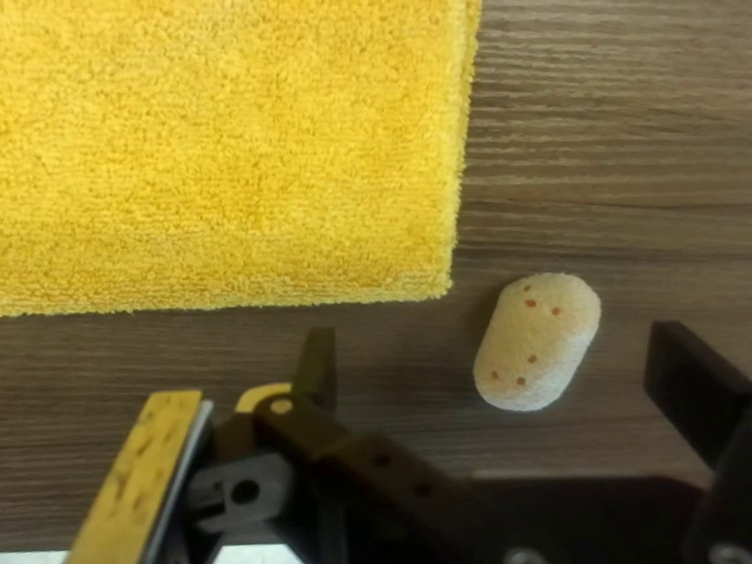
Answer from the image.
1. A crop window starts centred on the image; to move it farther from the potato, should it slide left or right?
left
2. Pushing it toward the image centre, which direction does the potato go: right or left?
left
